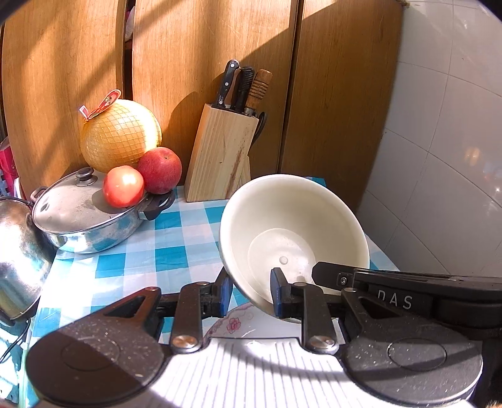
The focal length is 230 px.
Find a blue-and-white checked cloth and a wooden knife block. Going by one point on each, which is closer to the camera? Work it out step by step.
Blue-and-white checked cloth: at (171, 251), depth ~ 39.1 cm
Wooden knife block: at (218, 160), depth ~ 49.1 cm
Comparison: 39.1 < 49.1
Closer: blue-and-white checked cloth
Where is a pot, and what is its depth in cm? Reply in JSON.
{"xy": [72, 211], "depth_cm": 30.1}
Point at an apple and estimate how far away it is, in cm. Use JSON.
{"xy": [159, 166], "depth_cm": 36.1}
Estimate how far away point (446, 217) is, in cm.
48.5
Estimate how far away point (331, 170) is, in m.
0.699
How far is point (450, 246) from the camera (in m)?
0.475
